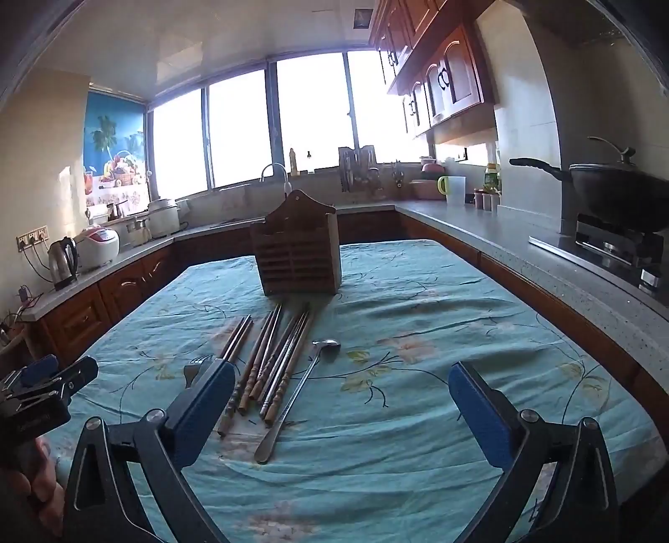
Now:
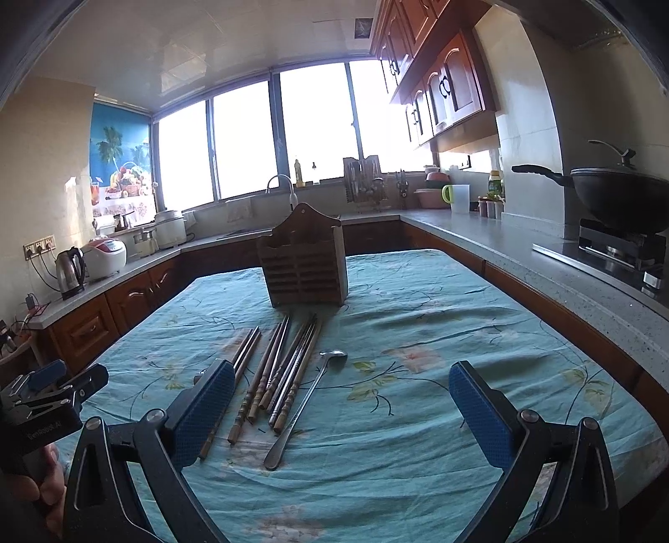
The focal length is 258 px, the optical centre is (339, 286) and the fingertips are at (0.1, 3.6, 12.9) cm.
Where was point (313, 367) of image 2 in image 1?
[306, 357]
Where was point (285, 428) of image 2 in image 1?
[277, 419]
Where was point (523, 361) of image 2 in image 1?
[520, 353]
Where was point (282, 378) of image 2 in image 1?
[273, 368]
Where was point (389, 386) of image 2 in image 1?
[383, 377]
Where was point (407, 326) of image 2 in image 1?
[401, 316]
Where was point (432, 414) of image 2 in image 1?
[429, 407]
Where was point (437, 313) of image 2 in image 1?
[433, 303]
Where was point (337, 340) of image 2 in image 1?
[330, 329]
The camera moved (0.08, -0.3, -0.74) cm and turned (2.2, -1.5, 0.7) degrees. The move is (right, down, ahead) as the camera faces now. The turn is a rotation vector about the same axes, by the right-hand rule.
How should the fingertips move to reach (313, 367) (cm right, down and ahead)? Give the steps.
Same point in image 1: (306, 357)
Lens distortion: small
Corrected for the turn = (306, 357) rotated by (-2.2, 1.5, -0.7) degrees = (313, 368)
Shift in y = 368 - 367 = 1 px, too small to triangulate
Estimated depth ≈ 28.4 cm
Right of the camera ≈ -2.9 cm
Down from the camera ≈ 9.3 cm
From the fingertips = (right, down, depth) - fingertips = (-2.9, 9.3, 28.4) - (0.1, 3.6, 12.9) = (-3.0, 5.7, 15.5) cm
Between the fingers? no
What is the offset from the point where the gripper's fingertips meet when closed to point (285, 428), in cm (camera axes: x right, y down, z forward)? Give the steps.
Same point in image 1: (277, 419)
Lens distortion: too large to triangulate
Estimated depth ≈ 19.6 cm
Right of the camera ≈ -4.6 cm
Down from the camera ≈ 12.3 cm
From the fingertips = (right, down, depth) - fingertips = (-4.6, 12.3, 19.6) - (0.1, 3.6, 12.9) = (-4.7, 8.7, 6.7) cm
Between the fingers? no
